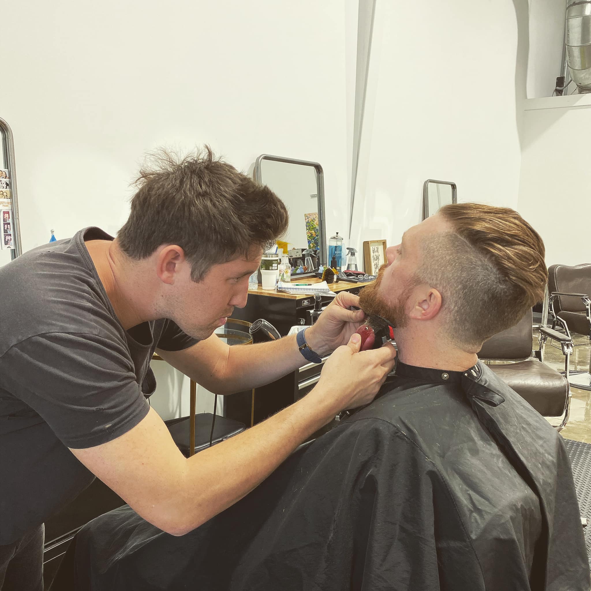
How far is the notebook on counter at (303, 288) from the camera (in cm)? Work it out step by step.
Edges: (277, 286), (329, 288)
Actual span ≈ 31.6 cm
Span in pixels = √((329 - 277)² + (288 - 286)²) = 52 px
Focal length ≈ 490 px
Distance = focal length × actual span / span in pixels = 490 × 31.6 / 52 = 297.8 cm
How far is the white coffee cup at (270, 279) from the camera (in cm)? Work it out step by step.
Edges: (269, 269), (269, 289)
Actual span ≈ 12.5 cm
Span in pixels = 289 - 269 = 20 px
Distance = focal length × actual span / span in pixels = 490 × 12.5 / 20 = 306.2 cm
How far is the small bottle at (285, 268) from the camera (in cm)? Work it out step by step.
Edges: (284, 254), (284, 282)
Actual span ≈ 18.8 cm
Span in pixels = 282 - 254 = 28 px
Distance = focal length × actual span / span in pixels = 490 × 18.8 / 28 = 329.0 cm
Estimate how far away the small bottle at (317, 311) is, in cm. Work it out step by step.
Edges: (318, 294), (312, 324)
Actual span ≈ 18.2 cm
Span in pixels = √((318 - 312)² + (324 - 294)²) = 31 px
Distance = focal length × actual span / span in pixels = 490 × 18.2 / 31 = 287.7 cm
